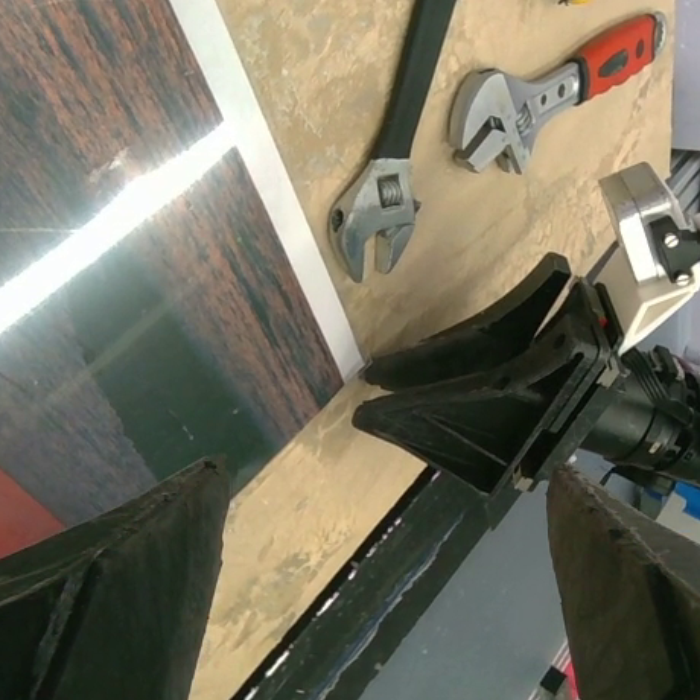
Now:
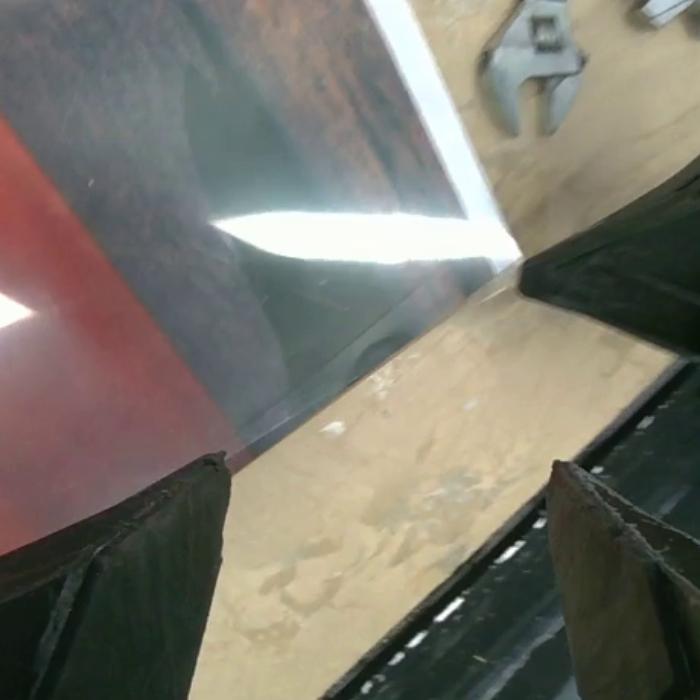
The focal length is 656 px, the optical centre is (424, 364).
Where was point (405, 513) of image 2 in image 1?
[247, 604]
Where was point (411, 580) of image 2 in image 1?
[249, 654]
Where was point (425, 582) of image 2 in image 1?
[260, 651]
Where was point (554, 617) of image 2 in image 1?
[358, 641]
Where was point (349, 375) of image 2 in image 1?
hidden
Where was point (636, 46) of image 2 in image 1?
[458, 181]
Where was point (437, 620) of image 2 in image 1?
[267, 675]
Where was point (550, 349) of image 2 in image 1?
[370, 441]
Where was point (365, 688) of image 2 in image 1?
out of view
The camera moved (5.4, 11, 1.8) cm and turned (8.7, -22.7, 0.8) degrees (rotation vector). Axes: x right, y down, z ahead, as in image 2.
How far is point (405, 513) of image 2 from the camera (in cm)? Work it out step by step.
Same point in image 1: (247, 604)
Lens distortion: small
Without the rotation = (247, 604) rotated by (-8.7, 22.7, -0.8) degrees = (513, 718)
Shift in y = 718 − 513 = 205 px
Pixels from centre = 718 − 364 = 354 px
Depth = (focal length × move down − pixels from centre × move ahead) / shift = (656 × 11 − 354 × 1.8) / 205 = (7216 − 637.2) / 205 = 6578.8 / 205 = 32.1 cm
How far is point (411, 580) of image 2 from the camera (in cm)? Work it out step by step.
Same point in image 1: (249, 654)
Lens distortion: small
Without the rotation = (249, 654) rotated by (-8.7, 22.7, -0.8) degrees = (516, 775)
Shift in y = 775 − 580 = 195 px
Pixels from centre = 775 − 364 = 411 px
Depth = (focal length × move down − pixels from centre × move ahead) / shift = (656 × 11 − 411 × 1.8) / 195 = (7216 − 739.8) / 195 = 6476.2 / 195 = 33.2 cm
